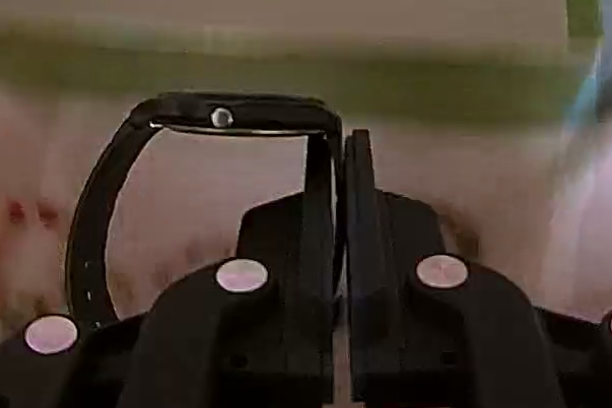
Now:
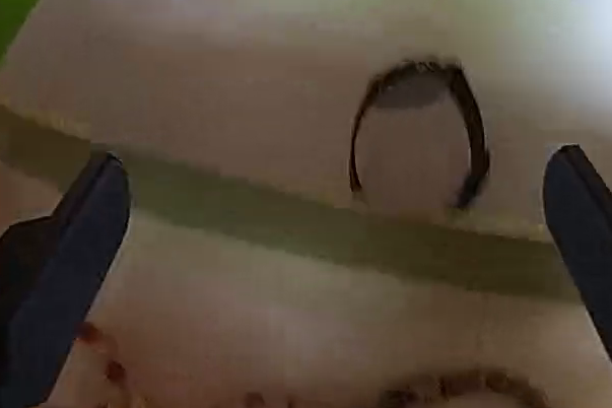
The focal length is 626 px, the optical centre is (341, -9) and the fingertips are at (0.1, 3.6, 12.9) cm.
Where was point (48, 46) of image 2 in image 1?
out of view
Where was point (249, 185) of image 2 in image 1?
[172, 49]
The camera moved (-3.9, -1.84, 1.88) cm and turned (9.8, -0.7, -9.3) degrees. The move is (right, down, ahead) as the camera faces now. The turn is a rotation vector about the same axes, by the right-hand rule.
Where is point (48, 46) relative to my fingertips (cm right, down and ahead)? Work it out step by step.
Match in image 1: out of view, so can't triangulate
Depth by eye ≈ 26.4 cm
Right of the camera ≈ -13.4 cm
Down from the camera ≈ 2.5 cm
From the fingertips = (right, down, depth) - fingertips = (-13.4, 2.5, 26.4) - (0.1, 3.6, 12.9) = (-13.5, -1.1, 13.5) cm
Between the fingers? no
